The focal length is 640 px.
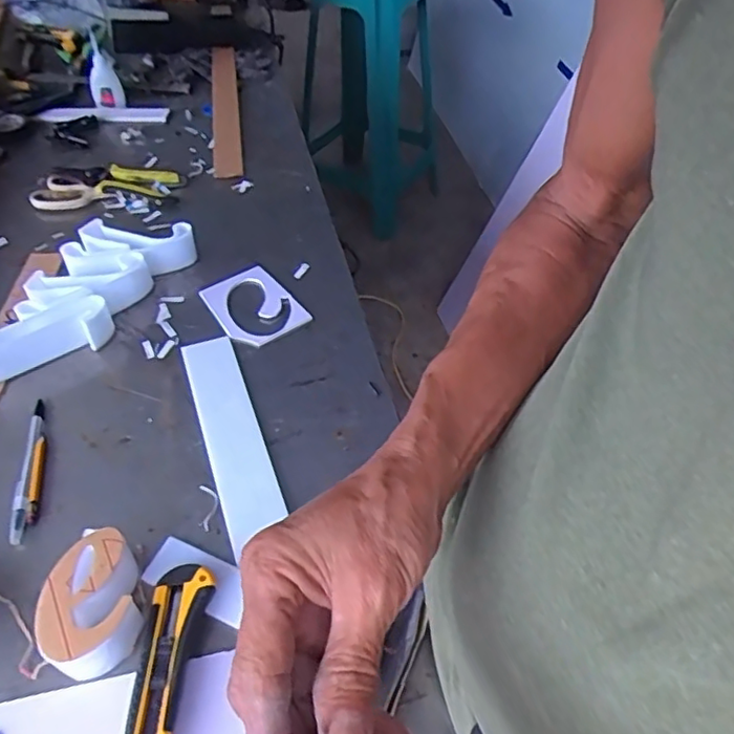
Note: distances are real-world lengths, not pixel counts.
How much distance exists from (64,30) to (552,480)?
46.65 inches

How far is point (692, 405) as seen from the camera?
0.235 m

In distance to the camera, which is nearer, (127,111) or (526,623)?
(526,623)

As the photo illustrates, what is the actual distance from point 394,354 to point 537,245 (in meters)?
1.326

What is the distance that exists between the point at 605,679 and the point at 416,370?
142.7 cm

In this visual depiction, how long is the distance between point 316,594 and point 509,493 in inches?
4.10

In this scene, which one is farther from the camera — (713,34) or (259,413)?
(259,413)

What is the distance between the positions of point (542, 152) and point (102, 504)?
51.71 inches

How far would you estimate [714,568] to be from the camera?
8.68 inches

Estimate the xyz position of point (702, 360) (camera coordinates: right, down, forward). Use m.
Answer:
(0.119, -0.002, 0.227)

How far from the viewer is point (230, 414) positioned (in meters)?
0.597

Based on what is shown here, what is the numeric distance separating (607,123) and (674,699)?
0.831 ft

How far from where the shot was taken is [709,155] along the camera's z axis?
0.689 feet

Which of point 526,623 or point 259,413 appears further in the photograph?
point 259,413

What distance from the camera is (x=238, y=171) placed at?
2.889 feet

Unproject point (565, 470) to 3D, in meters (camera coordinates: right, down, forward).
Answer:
(0.087, 0.045, 0.280)

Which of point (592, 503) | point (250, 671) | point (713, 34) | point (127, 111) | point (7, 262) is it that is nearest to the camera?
point (713, 34)

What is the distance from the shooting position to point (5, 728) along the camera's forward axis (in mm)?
422

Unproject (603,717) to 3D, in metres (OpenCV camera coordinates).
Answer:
(0.092, 0.136, 0.248)

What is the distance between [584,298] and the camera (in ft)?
1.288

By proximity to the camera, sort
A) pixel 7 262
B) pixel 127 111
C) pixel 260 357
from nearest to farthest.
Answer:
pixel 260 357 → pixel 7 262 → pixel 127 111

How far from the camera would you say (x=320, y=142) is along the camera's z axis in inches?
84.55

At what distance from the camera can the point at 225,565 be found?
493 mm
